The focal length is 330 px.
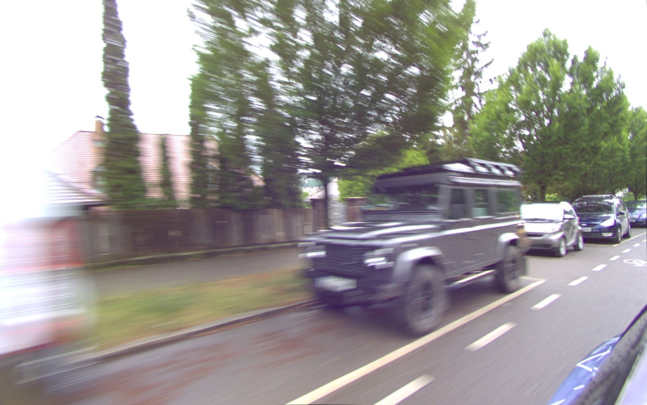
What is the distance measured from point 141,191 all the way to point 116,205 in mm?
592

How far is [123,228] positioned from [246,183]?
3376 millimetres

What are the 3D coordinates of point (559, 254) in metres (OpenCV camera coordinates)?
(6.85, 1.52, 9.52)

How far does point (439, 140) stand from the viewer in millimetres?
20483

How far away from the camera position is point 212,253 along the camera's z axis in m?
8.79

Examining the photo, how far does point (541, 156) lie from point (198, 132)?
559 inches

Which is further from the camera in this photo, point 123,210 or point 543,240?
point 543,240

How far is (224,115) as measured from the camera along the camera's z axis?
577 centimetres

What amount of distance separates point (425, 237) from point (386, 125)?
3520 millimetres

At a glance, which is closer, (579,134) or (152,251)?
(152,251)

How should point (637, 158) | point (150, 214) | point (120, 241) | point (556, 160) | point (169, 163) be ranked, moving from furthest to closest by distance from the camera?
point (637, 158) > point (556, 160) > point (169, 163) > point (150, 214) > point (120, 241)

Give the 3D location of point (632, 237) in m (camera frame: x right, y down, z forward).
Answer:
(12.63, 1.51, 13.47)

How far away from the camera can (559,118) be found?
1453cm

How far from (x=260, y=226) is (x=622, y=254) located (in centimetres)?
1028

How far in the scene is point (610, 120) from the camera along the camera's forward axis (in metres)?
13.5

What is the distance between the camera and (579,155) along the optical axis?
52.2 ft

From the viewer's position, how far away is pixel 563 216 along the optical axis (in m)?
9.69

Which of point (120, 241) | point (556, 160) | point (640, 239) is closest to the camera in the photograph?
point (120, 241)

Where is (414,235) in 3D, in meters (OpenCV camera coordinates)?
(1.14, 0.42, 3.97)

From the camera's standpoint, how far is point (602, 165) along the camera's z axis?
22056mm

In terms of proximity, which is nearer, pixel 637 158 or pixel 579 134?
pixel 579 134

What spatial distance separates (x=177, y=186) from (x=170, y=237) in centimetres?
139

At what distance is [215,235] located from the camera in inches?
361
